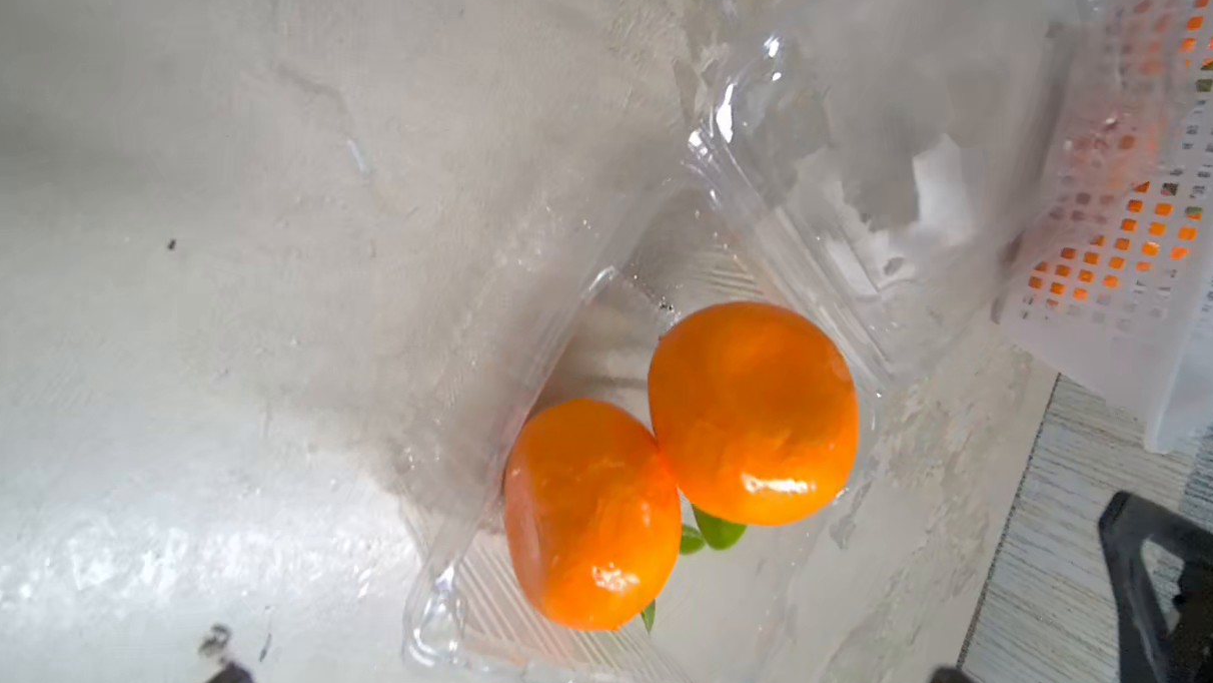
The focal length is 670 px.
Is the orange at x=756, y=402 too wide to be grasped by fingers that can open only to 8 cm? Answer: No.
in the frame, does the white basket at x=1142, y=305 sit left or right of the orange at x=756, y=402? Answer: Right.
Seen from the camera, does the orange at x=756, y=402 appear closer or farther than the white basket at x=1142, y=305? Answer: Closer.
